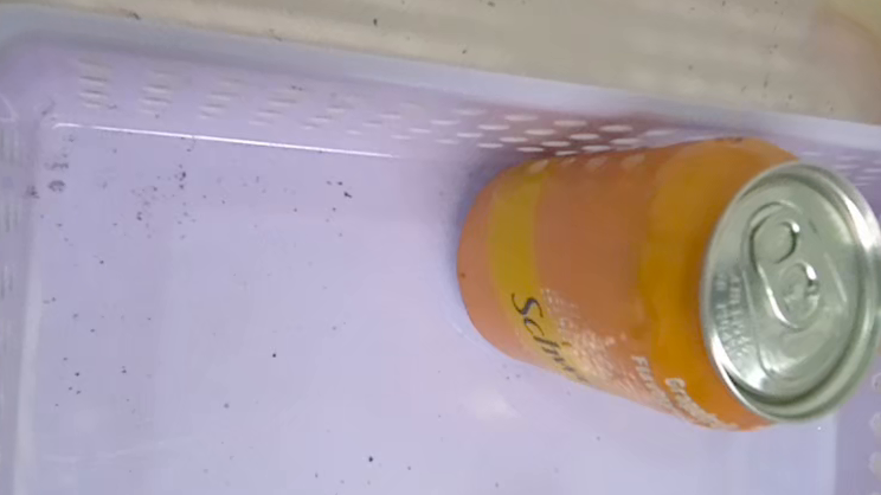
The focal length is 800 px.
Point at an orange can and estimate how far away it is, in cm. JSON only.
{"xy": [683, 275], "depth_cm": 16.9}
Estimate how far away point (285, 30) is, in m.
0.254
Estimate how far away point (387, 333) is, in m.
0.263
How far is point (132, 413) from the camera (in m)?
0.234
